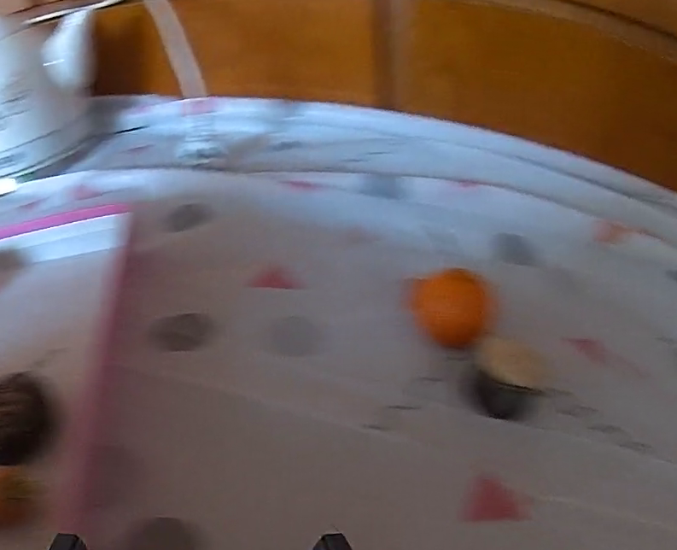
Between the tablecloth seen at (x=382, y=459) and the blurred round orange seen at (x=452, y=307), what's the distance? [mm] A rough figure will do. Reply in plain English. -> A string stretched from the tablecloth seen at (x=382, y=459) to the blurred round orange seen at (x=452, y=307) would measure 84 mm.
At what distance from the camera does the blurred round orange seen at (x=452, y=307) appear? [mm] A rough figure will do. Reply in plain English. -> The distance from the camera to the blurred round orange seen at (x=452, y=307) comes out to 250 mm.
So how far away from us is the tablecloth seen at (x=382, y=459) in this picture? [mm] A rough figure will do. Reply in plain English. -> In this image, the depth of the tablecloth seen at (x=382, y=459) is roughly 201 mm.
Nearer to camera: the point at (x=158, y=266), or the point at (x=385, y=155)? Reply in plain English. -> In the depth comparison of the point at (x=158, y=266) and the point at (x=385, y=155), the closer one is the point at (x=158, y=266).
